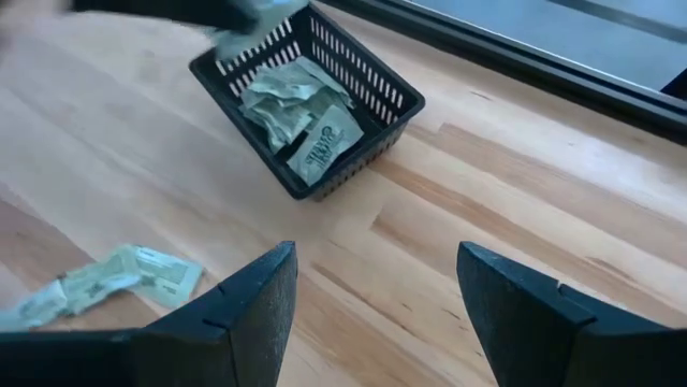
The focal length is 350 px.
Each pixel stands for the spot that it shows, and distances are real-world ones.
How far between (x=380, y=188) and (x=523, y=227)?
108 millimetres

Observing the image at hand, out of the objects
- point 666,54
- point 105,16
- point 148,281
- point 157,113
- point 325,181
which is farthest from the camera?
point 666,54

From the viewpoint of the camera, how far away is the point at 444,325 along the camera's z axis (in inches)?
9.13

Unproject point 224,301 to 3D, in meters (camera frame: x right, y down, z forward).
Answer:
(-0.025, 0.021, 0.069)

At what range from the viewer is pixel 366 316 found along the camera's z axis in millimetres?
238

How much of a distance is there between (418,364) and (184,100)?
11.90 inches

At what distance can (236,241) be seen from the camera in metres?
0.268

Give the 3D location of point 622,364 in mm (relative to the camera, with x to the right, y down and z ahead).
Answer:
(39, 25, 50)

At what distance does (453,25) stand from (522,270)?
29.2 cm

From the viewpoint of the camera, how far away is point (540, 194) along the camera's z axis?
0.262 m

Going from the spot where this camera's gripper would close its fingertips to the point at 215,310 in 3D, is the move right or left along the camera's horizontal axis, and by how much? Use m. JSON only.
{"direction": "left", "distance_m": 0.036}

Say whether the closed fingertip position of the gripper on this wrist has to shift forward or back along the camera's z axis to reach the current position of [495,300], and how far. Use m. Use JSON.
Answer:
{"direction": "back", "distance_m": 0.025}

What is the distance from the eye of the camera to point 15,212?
296mm

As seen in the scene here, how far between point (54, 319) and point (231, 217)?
0.480ft

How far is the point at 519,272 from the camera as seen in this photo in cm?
8.2

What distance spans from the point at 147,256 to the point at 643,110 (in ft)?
1.301

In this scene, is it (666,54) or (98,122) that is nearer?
(98,122)

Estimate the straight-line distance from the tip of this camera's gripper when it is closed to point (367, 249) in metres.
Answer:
0.150

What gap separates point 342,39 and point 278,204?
14.0 centimetres

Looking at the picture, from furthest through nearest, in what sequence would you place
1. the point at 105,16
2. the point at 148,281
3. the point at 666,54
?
the point at 666,54 → the point at 105,16 → the point at 148,281

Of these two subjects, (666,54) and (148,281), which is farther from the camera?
(666,54)

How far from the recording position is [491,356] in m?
0.087

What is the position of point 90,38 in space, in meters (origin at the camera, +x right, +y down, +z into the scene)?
(-0.284, -0.170, 0.378)

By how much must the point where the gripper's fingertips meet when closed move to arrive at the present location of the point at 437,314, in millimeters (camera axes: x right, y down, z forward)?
(49, 63, 126)

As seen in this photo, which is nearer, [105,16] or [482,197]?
[482,197]

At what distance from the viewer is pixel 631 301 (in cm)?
22.7

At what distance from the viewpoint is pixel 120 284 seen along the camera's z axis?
0.258 metres
